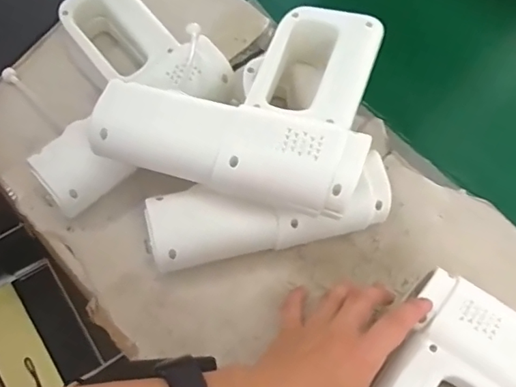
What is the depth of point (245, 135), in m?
0.39
